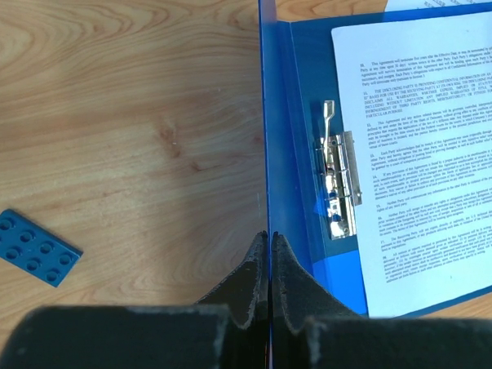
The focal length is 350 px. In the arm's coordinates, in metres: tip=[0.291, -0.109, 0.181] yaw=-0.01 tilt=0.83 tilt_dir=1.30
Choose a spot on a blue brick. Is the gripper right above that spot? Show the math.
Blue brick: pixel (16, 240)
Where the gripper would land: (219, 200)
Offset right in the picture ≈ -0.155 m
Offset up in the picture ≈ -0.028 m
Picture right, in the arm's axes = (cos(yaw), sin(yaw)) = (cos(-0.01), sin(-0.01)) = (1.000, -0.010)
Picture up, in the arm's axes = (-sin(yaw), cos(yaw)) = (0.010, 1.000)
Move = offset right * picture right + offset up * picture up = -0.155 * (1.000, -0.010) + (-0.028) * (0.010, 1.000) = (-0.155, -0.026) m
Target = tip + move = (0.291, -0.109) + (-0.155, -0.026) = (0.136, -0.135) m
Distance to move = sqrt((-0.155)^2 + (-0.026)^2) = 0.157 m
Lined up (within 0.02 m)? 0.157 >= 0.02, so no
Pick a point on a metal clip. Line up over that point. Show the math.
Metal clip: pixel (340, 175)
Where the gripper would land: (219, 200)
Offset right in the picture ≈ 0.115 m
Offset up in the picture ≈ 0.023 m
Picture right, in the arm's axes = (cos(yaw), sin(yaw)) = (cos(-0.01), sin(-0.01)) = (1.000, -0.010)
Picture up, in the arm's axes = (-sin(yaw), cos(yaw)) = (0.010, 1.000)
Move = offset right * picture right + offset up * picture up = 0.115 * (1.000, -0.010) + 0.023 * (0.010, 1.000) = (0.115, 0.022) m
Target = tip + move = (0.291, -0.109) + (0.115, 0.022) = (0.406, -0.087) m
Distance to move = sqrt(0.115^2 + 0.022^2) = 0.117 m
Lined up to begin with (within 0.02 m)? 0.117 >= 0.02, so no
